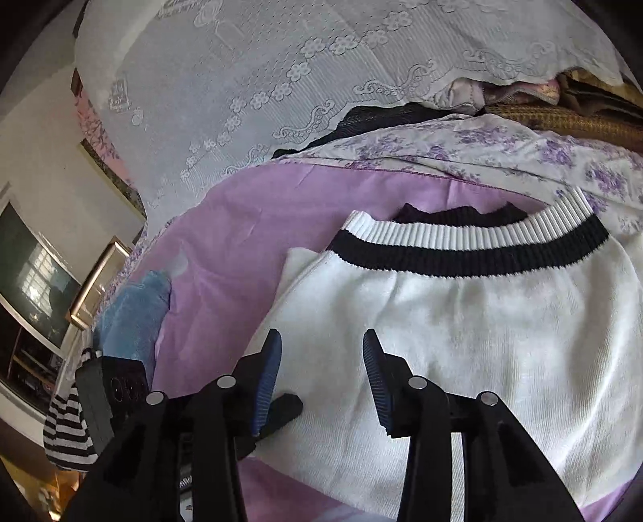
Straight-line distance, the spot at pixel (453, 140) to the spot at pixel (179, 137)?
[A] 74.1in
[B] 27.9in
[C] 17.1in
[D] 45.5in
B
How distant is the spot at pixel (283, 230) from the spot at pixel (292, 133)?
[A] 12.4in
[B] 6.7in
A
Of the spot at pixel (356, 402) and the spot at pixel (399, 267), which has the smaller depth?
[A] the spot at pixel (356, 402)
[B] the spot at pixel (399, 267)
A
